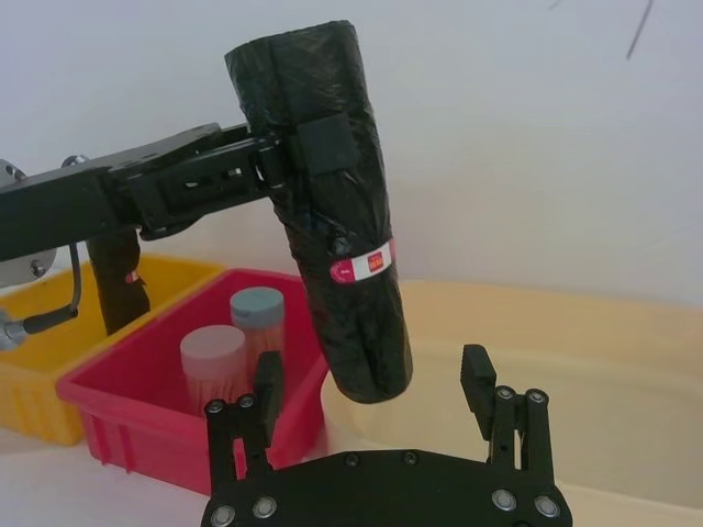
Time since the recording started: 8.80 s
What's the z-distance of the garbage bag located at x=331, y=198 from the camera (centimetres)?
15.9 centimetres

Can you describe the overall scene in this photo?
A robot arm reaching in from the left holds a dark, plastic-wrapped roll with a small red and white label, while another black gripper is visible at the bottom. Behind them are a yellow bin, a red bin holding two lidded containers, and a wide cream-coloured tub. A plain pale wall fills the background.

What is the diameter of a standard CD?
12 centimetres

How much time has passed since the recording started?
8.80 seconds

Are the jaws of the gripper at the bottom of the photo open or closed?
The jaws of the bottom gripper are open.

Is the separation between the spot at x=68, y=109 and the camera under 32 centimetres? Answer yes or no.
No

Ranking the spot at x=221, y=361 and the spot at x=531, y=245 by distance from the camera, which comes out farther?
The spot at x=531, y=245

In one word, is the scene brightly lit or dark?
Bright

